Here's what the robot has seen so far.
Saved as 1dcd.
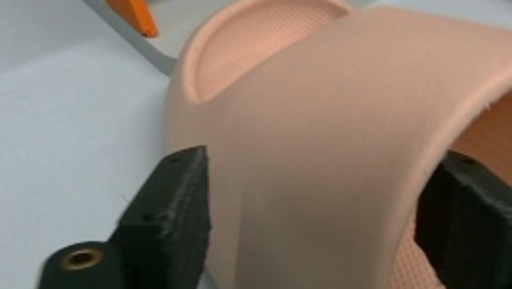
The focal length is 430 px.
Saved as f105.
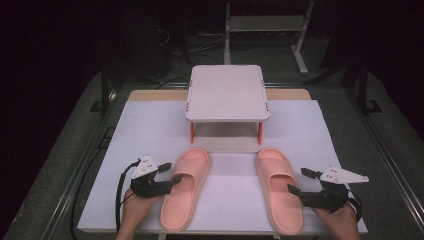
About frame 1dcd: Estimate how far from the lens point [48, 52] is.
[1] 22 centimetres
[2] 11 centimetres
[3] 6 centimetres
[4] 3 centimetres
[1] 22 centimetres

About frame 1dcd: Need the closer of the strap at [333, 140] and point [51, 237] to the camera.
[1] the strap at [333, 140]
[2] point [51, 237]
[1] the strap at [333, 140]

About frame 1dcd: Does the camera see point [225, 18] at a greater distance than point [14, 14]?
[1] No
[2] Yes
[1] No

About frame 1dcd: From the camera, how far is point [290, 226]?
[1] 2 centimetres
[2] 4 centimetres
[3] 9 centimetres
[3] 9 centimetres

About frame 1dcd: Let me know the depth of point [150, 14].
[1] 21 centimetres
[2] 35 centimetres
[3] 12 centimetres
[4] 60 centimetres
[1] 21 centimetres

